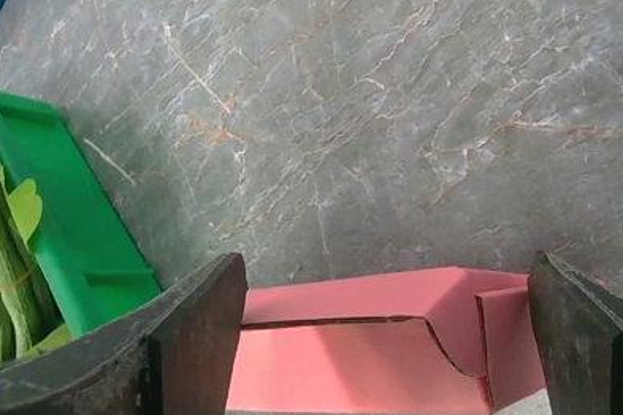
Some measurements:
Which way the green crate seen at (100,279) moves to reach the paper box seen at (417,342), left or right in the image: right.
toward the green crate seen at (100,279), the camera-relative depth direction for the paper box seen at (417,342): farther
